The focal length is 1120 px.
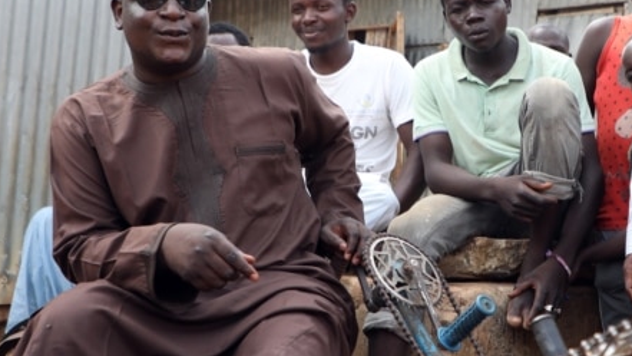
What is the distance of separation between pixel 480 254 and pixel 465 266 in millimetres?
79

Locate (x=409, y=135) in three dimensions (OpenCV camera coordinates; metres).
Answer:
(0.45, -0.20, 5.42)

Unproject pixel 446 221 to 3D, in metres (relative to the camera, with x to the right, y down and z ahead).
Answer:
(0.53, 0.18, 4.56)

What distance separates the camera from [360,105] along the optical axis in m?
5.55

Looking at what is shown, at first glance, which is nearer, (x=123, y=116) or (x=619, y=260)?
(x=123, y=116)

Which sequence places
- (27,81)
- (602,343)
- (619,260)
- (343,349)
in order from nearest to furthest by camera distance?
1. (602,343)
2. (343,349)
3. (619,260)
4. (27,81)

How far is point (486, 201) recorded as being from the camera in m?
4.58

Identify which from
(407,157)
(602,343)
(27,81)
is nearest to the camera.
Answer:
(602,343)

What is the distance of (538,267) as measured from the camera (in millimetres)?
4305

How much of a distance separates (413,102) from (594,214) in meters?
1.01

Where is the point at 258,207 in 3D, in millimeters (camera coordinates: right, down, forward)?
(-182, 93, 3538)

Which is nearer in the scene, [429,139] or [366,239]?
[366,239]

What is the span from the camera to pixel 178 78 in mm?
3691

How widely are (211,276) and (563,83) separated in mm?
1812

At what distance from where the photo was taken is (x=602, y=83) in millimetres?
4814

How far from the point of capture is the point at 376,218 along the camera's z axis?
4.98m

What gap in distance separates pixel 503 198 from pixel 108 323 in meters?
1.74

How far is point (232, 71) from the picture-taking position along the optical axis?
12.3ft

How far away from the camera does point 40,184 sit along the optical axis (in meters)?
7.51

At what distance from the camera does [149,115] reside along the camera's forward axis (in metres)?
3.64

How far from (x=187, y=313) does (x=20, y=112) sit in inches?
175

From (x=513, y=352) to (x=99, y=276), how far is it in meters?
1.78

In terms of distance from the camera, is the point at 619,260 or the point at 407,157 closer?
the point at 619,260
